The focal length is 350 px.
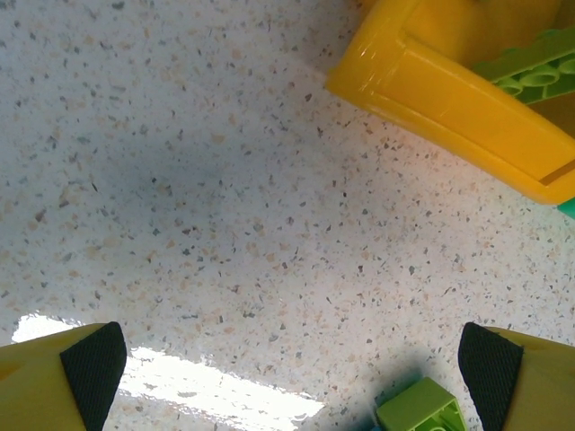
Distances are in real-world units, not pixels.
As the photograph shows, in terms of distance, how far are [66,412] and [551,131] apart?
17.5 centimetres

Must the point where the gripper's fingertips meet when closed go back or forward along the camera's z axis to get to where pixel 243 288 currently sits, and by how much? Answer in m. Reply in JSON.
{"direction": "forward", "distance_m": 0.055}

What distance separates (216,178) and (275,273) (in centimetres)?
4.7

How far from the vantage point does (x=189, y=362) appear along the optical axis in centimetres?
14.3

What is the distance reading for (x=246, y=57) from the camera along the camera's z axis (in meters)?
0.142

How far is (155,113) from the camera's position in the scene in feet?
0.439

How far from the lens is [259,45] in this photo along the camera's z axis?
0.143 metres

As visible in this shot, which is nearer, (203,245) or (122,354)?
(122,354)

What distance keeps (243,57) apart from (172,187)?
6.0 centimetres

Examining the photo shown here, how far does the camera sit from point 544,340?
0.258ft

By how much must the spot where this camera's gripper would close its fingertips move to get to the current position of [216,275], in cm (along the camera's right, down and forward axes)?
(-3.1, -0.9, 5.1)

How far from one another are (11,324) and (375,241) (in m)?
0.148

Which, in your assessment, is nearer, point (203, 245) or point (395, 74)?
point (395, 74)

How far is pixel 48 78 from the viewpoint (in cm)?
12.3

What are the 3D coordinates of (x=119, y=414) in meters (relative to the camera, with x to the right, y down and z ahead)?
(-0.066, 0.079, 0.137)

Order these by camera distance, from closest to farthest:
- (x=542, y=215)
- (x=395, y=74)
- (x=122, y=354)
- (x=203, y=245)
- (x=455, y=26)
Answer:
(x=122, y=354), (x=395, y=74), (x=203, y=245), (x=455, y=26), (x=542, y=215)

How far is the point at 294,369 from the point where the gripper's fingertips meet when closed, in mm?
72

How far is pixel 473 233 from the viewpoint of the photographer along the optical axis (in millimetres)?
179

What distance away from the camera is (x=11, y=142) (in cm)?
12.1

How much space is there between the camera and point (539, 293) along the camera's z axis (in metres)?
0.195

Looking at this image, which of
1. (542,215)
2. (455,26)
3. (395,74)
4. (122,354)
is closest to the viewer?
(122,354)

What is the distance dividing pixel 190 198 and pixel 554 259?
20.2 centimetres

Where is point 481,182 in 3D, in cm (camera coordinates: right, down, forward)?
(10.0, -1.7, 17.9)

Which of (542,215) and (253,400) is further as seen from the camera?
(542,215)

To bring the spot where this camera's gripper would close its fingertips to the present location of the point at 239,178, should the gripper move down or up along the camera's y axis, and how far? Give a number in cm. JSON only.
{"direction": "up", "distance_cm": 4.9}

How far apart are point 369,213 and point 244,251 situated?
0.060m

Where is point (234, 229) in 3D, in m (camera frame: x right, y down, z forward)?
(-0.022, 0.006, 0.145)
